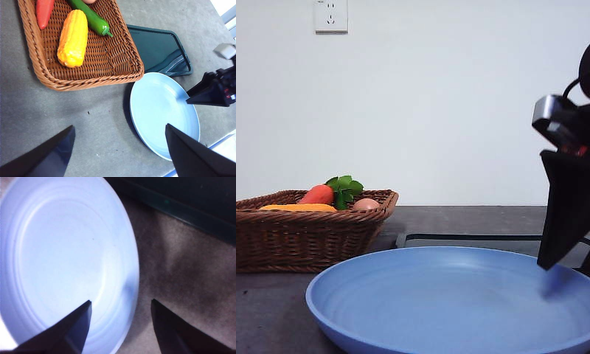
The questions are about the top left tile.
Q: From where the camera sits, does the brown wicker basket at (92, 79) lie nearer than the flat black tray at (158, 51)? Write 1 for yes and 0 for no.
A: 1
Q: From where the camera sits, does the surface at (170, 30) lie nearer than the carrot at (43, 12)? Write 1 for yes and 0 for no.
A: 0
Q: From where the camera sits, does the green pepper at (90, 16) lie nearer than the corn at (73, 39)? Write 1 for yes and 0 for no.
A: 0
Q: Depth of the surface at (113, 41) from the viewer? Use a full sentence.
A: The surface at (113, 41) sits 364 millimeters from the camera.
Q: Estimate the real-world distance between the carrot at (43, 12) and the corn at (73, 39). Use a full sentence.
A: The 3D distance between the carrot at (43, 12) and the corn at (73, 39) comes to 81 millimeters.
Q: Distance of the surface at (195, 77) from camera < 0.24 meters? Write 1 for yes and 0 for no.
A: 0
